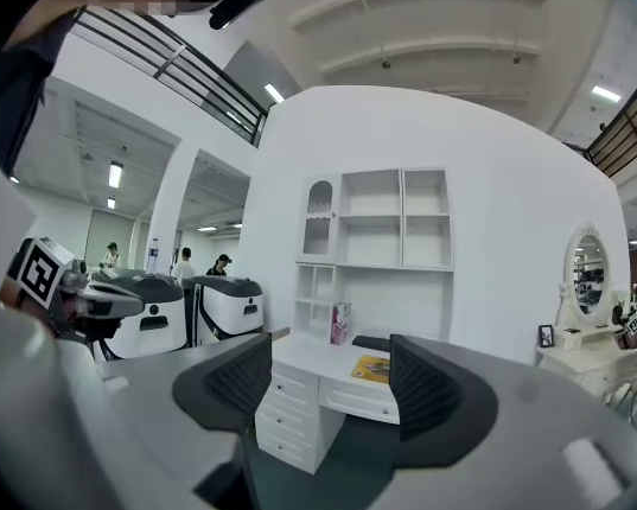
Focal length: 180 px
### Tell me how far into the scene the desk seen at <309, 357> sits, measured from the camera. Use centimetres. Format: JSON
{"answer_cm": 86.3}

### What distance separates the surface at <244, 186> from the camera in centimetres? Format: JSON
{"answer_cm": 269.0}

### What depth would a depth sensor at the camera report for the surface at <236, 235> in centimetres? Format: JSON
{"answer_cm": 502.0}

### Give me the direct distance from the desk seen at <309, 357> to the surface at <279, 410>. Use centimetres. Format: JSON
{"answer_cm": 34.7}

### What's the 3D distance the surface at <466, 186> to the surface at <244, 186> in centimetres? Format: JSON
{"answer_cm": 287.7}

### quick check: the surface at <279, 410> or the surface at <466, 186> closer to cam? Format: JSON
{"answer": "surface at <279, 410>"}

### How far away from the viewer does the surface at <271, 406> sit in centimetres? Format: JSON
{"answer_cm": 80.1}

